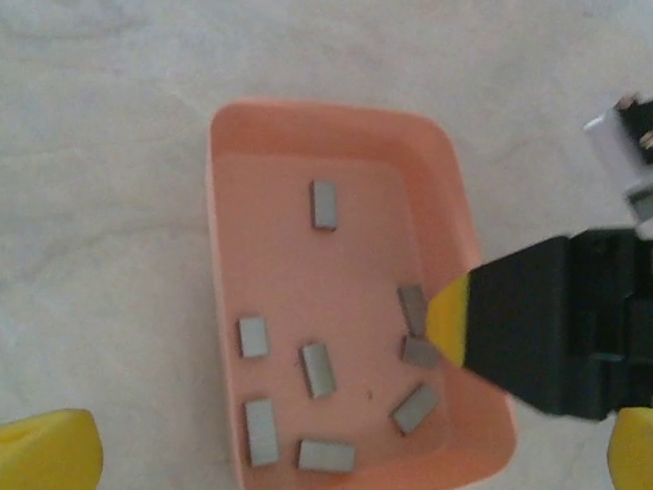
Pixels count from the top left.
Pixel column 387, row 293 appears at a camera distance of 28.5 cm.
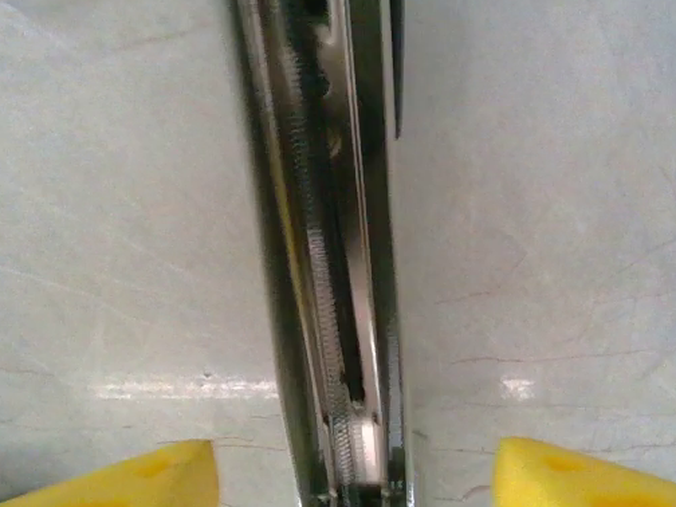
Pixel column 408, row 172 appears at a camera distance of 10.9 cm.
